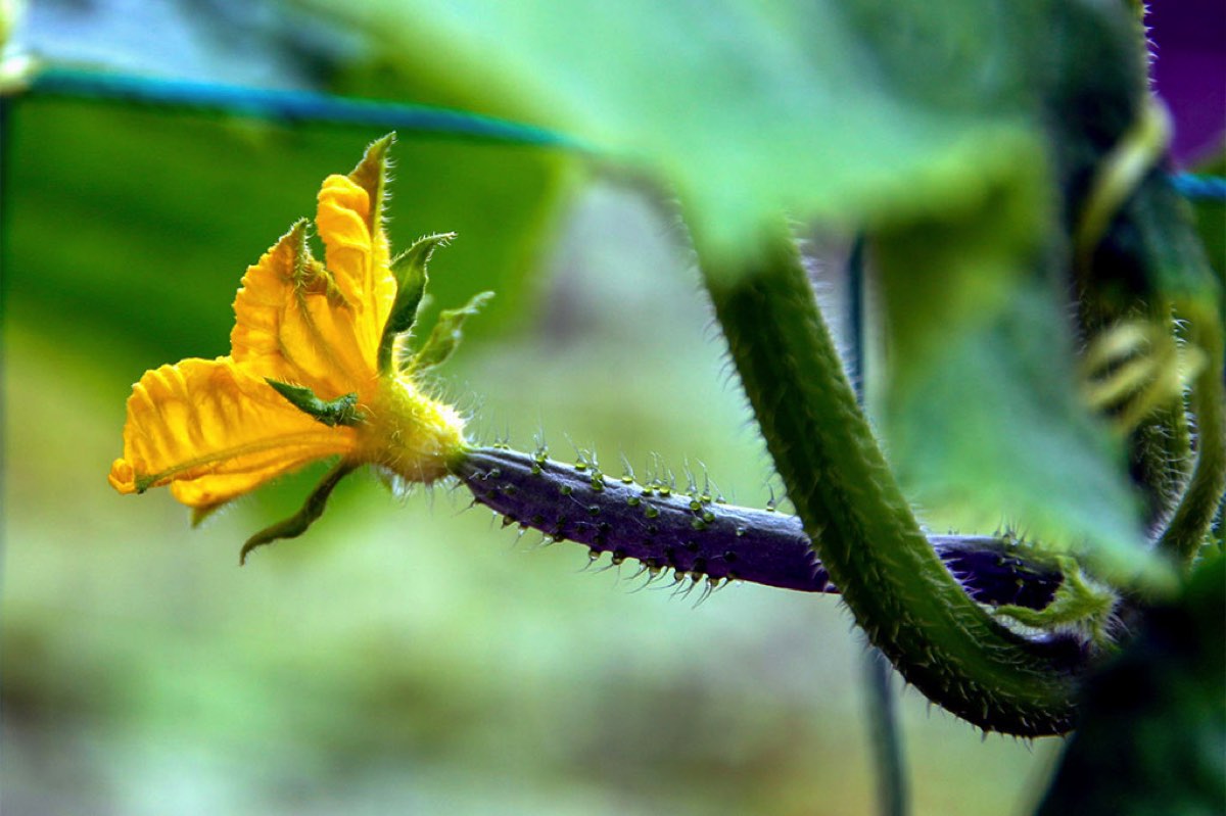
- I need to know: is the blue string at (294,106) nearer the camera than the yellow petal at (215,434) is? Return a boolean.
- false
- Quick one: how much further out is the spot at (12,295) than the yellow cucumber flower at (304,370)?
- 0.107 metres
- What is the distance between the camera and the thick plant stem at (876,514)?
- 0.125 metres
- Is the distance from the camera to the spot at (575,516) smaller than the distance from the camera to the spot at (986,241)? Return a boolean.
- false
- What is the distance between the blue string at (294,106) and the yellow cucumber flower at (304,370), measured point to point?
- 0.071 metres
